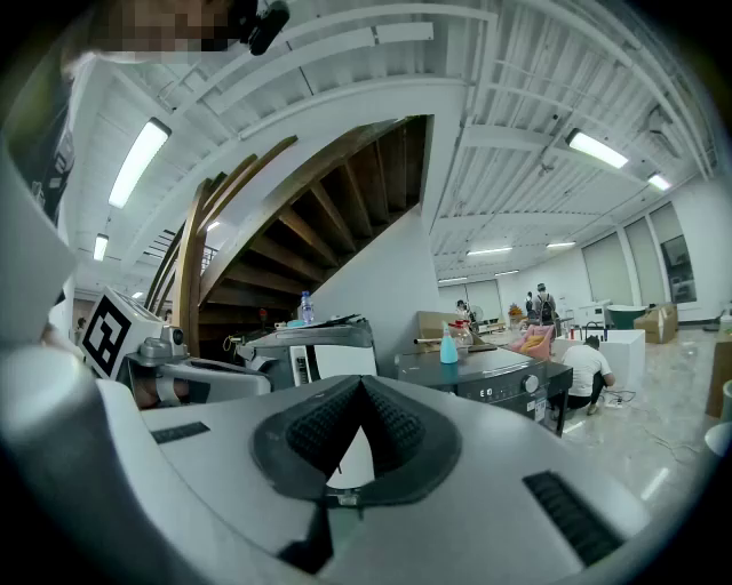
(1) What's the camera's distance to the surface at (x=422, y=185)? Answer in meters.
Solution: 1.76 m.
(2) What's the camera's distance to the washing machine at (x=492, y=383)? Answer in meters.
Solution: 0.48 m.
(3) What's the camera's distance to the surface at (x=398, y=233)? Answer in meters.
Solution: 2.15 m.
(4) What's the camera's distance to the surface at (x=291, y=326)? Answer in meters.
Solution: 1.00 m.
